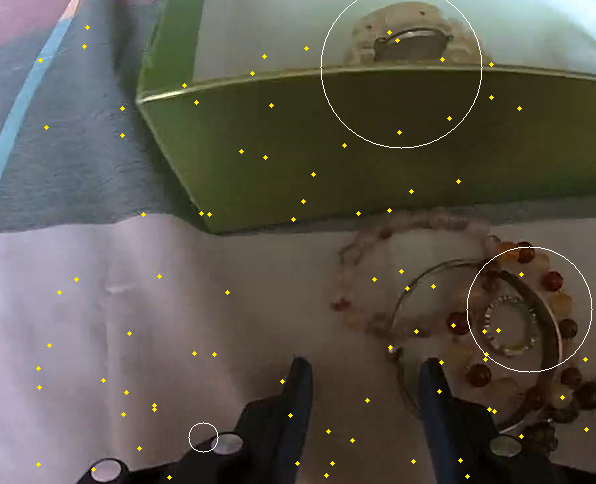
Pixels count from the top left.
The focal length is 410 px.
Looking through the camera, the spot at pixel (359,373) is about 12.4 centimeters away.
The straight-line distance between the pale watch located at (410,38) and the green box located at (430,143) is 6.0 centimeters.
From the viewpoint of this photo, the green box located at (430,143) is 10.5 centimeters away.
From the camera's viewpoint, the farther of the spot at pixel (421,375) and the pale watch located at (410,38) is the pale watch located at (410,38).
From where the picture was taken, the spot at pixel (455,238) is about 14.0 centimeters away.
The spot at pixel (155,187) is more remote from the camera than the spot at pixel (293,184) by 3.3 centimeters.
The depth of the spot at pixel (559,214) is 14.1 centimeters.
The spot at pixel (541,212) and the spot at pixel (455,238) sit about 4.1 centimeters from each other.
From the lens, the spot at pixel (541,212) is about 14.2 centimeters away.
